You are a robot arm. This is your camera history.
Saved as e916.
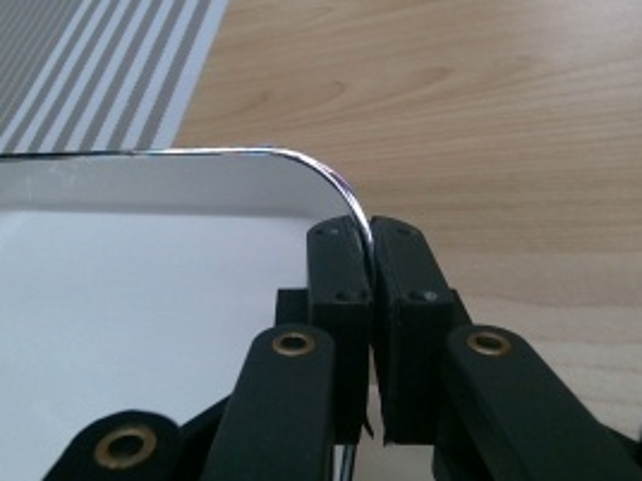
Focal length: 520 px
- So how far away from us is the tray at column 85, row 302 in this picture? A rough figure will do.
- About 16 cm
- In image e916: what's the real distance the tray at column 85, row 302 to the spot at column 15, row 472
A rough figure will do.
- About 5 cm
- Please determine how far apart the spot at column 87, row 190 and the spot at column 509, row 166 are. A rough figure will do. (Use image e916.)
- About 15 cm
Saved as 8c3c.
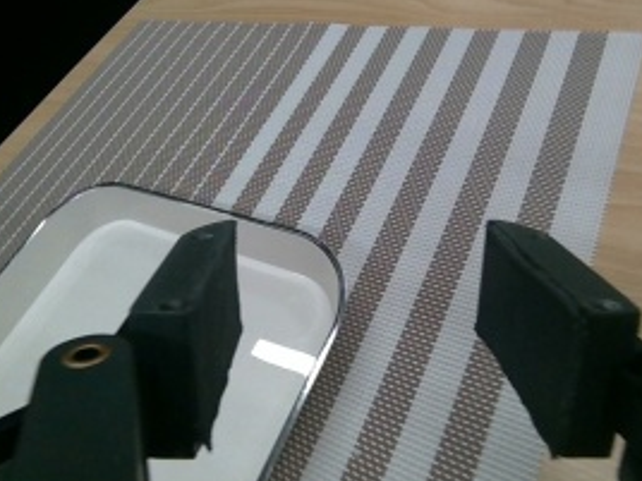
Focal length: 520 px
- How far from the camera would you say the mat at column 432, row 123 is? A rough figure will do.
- About 21 cm
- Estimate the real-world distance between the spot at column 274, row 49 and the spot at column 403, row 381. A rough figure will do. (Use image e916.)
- About 25 cm
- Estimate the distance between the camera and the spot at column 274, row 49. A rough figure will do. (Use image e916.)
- About 29 cm
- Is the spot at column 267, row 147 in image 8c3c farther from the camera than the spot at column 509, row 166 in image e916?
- Yep
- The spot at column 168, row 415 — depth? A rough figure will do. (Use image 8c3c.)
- About 7 cm
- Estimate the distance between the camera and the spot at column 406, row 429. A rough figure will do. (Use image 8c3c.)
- About 15 cm
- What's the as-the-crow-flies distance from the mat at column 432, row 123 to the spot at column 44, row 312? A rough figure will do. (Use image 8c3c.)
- About 18 cm
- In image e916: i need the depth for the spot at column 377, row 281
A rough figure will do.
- About 9 cm
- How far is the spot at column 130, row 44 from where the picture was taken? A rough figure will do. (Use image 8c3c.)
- About 33 cm
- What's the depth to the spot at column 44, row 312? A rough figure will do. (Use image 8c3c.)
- About 22 cm
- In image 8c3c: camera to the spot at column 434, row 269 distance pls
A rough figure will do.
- About 18 cm
